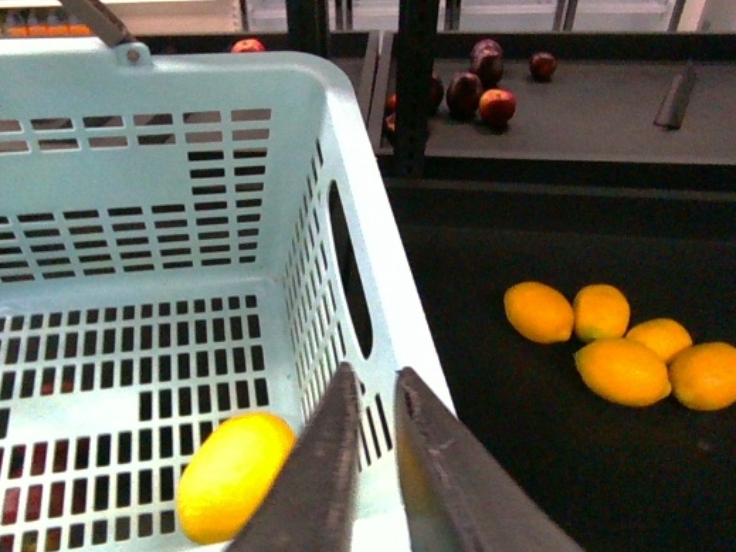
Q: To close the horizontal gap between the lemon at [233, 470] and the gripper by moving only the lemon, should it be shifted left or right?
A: right
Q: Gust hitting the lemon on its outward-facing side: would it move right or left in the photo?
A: right
